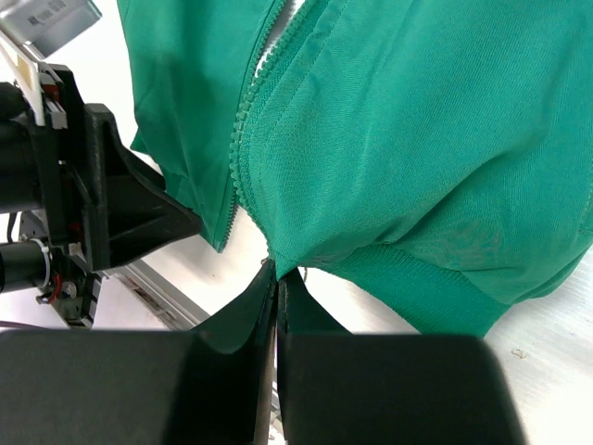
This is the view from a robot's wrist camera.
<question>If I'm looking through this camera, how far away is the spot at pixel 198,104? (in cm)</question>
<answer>27.5</answer>
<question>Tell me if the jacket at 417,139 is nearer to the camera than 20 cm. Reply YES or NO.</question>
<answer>YES</answer>
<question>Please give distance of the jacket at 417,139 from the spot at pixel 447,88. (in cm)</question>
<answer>2.0</answer>
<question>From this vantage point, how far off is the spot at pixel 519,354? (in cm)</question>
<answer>18.6</answer>
